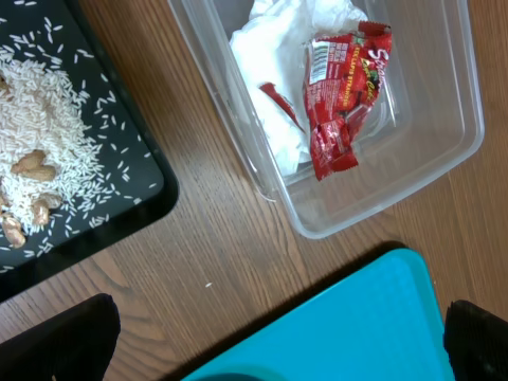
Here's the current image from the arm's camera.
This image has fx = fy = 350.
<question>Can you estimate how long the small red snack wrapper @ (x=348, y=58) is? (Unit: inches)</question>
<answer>roughly 4.5 inches</answer>
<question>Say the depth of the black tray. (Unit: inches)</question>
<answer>roughly 10.8 inches</answer>
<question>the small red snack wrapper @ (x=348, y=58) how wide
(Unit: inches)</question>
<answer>roughly 2.4 inches</answer>
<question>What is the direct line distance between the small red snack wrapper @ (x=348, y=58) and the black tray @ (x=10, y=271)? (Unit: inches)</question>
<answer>roughly 12.6 inches</answer>
